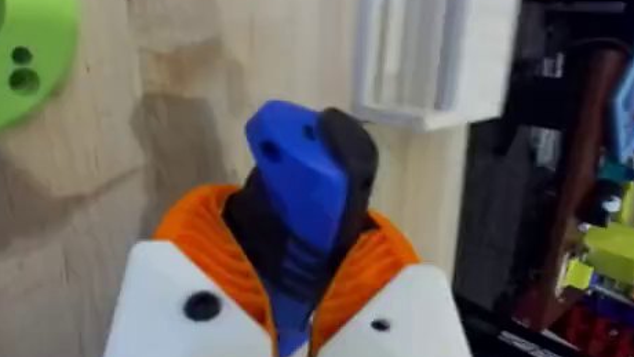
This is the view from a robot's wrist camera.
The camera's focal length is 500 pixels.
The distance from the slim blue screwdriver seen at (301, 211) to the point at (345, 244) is 0.021 metres.
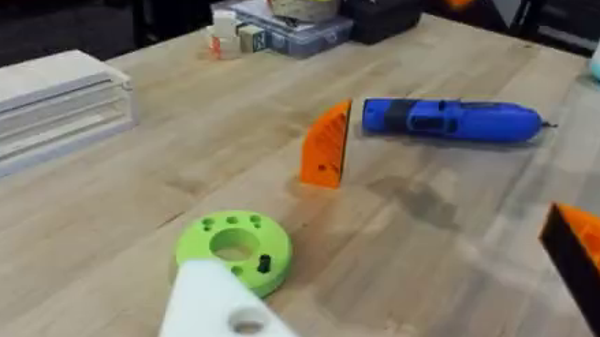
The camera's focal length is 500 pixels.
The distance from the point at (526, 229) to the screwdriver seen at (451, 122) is 0.153 metres.
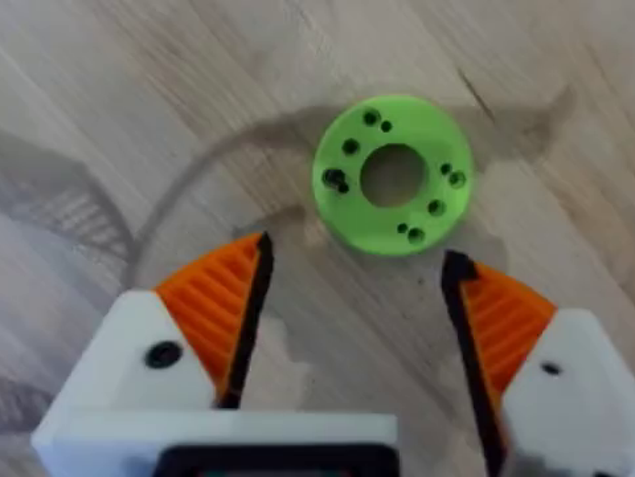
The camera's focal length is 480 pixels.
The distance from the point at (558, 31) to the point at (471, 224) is 0.118 metres.
